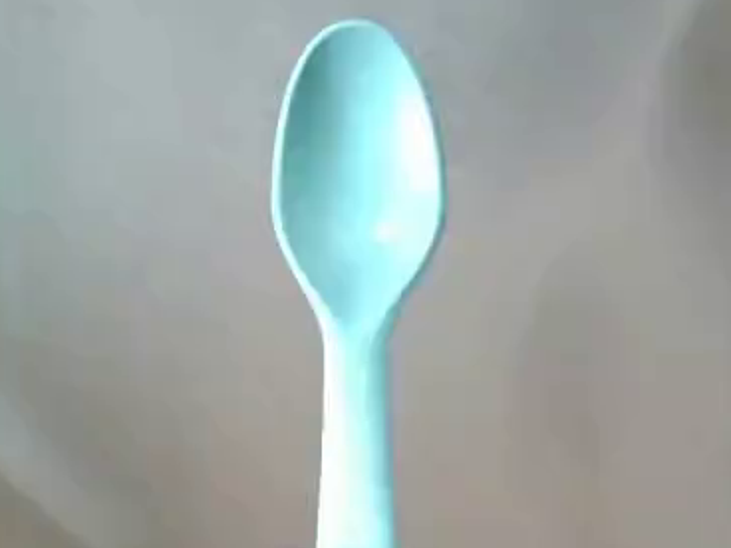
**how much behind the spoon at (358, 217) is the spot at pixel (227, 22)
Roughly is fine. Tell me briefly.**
About 0.10 metres.

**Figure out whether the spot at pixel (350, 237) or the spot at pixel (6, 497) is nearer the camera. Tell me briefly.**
the spot at pixel (350, 237)

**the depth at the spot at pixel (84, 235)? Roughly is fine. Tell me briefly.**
Roughly 0.34 metres.

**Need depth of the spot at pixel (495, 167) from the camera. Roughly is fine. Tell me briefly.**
I'd say 0.21 metres.

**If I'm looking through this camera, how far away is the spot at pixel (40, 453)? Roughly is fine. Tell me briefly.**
Somewhere near 0.45 metres.

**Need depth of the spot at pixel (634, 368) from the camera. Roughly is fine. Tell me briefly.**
Its depth is about 0.21 metres.

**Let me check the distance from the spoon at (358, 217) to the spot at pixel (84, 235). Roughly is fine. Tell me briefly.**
Best guess: 0.22 metres.

